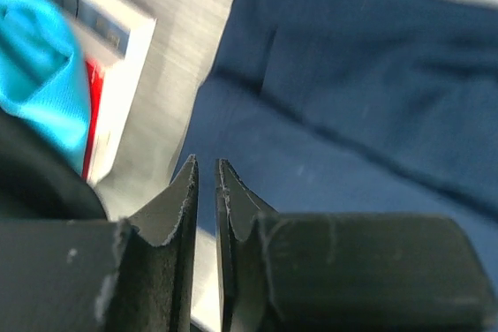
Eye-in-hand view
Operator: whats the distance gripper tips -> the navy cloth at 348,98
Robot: 7.1 cm.
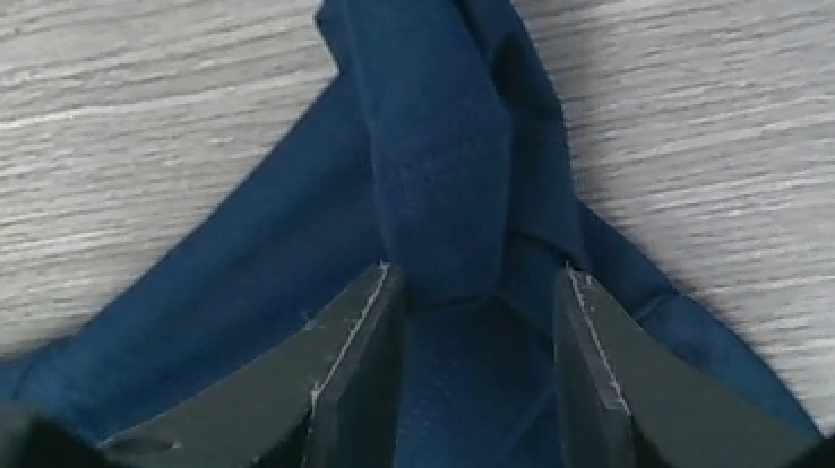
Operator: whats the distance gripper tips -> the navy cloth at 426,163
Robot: 2.9 cm.
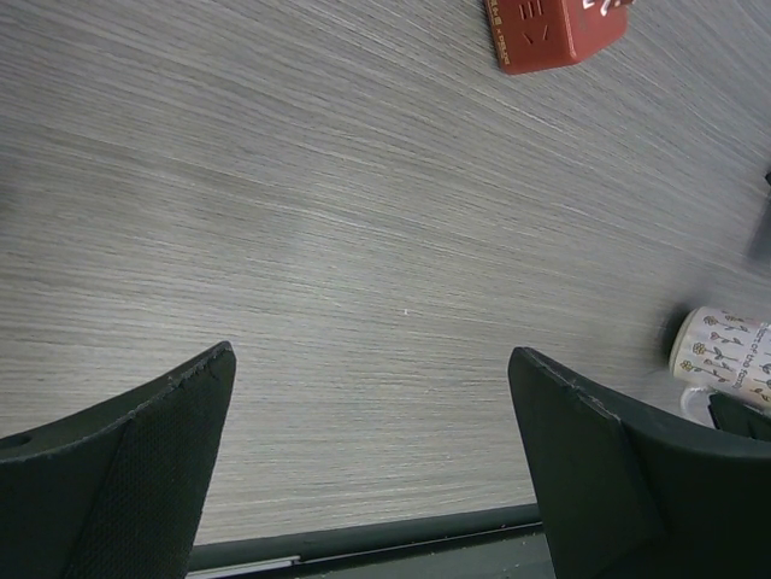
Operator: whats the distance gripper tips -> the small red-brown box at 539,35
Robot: 22.4 cm.
